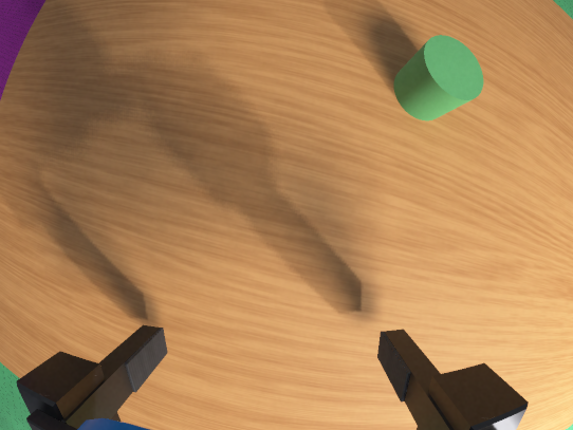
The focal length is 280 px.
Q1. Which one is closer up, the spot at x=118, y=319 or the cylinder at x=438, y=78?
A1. Of the two, the spot at x=118, y=319 and the cylinder at x=438, y=78, the one nearest the camera is the cylinder at x=438, y=78.

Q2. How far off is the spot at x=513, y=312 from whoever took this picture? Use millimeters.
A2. Along the camera's viewing axis, the spot at x=513, y=312 is 118mm out.

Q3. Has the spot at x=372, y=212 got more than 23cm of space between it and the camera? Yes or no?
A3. no

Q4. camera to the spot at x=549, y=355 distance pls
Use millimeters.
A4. From the viewpoint of this photo, the spot at x=549, y=355 is 121mm away.

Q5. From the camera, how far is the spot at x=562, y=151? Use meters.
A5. From where the picture was taken, the spot at x=562, y=151 is about 0.115m away.

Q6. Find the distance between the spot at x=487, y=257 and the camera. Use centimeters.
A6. The camera is separated from the spot at x=487, y=257 by 11.6cm.

